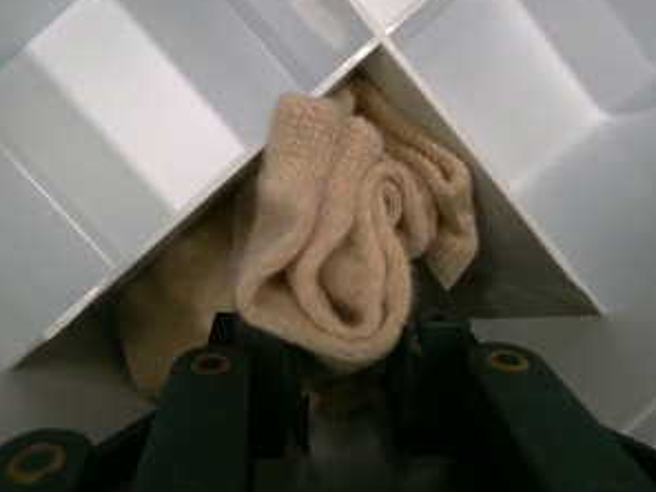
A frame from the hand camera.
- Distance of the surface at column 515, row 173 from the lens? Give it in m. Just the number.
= 0.138
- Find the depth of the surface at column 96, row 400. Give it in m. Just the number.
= 0.082
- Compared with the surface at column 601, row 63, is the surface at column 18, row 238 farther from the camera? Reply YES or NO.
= NO
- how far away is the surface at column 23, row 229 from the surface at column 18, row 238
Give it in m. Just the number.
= 0.004
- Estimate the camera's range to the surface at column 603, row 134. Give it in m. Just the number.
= 0.140
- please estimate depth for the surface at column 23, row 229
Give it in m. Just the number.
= 0.106
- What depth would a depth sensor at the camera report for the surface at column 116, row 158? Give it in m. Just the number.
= 0.121
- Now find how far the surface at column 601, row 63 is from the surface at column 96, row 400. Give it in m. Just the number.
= 0.151
